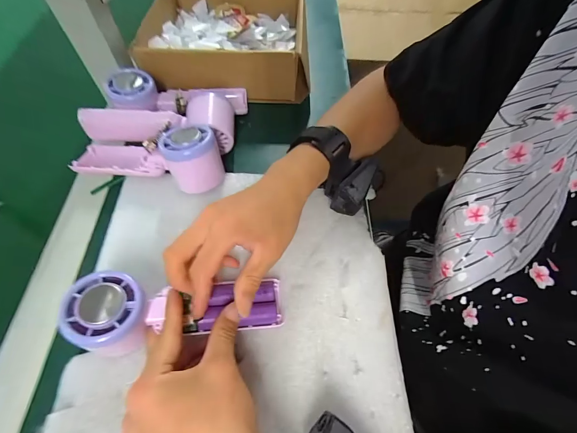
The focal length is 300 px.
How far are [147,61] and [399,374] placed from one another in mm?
433

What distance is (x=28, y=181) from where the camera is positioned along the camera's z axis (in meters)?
0.670

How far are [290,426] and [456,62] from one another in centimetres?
33.6

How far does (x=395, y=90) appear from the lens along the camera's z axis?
1.051 ft

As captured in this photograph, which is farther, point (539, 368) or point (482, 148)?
point (482, 148)

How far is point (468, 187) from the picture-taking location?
252 millimetres

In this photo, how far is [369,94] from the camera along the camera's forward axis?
0.360 m

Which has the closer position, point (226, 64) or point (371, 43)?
point (226, 64)

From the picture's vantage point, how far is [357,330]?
269 millimetres

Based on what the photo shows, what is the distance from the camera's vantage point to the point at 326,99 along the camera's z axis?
434mm

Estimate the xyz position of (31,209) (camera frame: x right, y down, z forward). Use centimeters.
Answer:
(-58.4, -1.5, 68.5)

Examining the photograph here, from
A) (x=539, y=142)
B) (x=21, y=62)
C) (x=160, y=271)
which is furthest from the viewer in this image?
(x=21, y=62)

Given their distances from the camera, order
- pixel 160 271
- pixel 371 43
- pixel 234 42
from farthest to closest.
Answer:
pixel 371 43
pixel 234 42
pixel 160 271

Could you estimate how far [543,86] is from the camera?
0.661 feet

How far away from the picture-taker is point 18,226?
672 mm

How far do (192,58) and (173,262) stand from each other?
265 millimetres

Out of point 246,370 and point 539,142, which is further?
point 246,370

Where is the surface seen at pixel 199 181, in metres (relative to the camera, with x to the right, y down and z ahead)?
(-0.098, -0.039, 0.333)

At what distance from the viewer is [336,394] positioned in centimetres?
24.5

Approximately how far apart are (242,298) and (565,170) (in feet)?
0.748

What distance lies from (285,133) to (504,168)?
259mm

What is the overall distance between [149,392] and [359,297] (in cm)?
18.3

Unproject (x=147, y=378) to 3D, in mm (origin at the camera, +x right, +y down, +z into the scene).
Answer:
(-89, 102, 191)
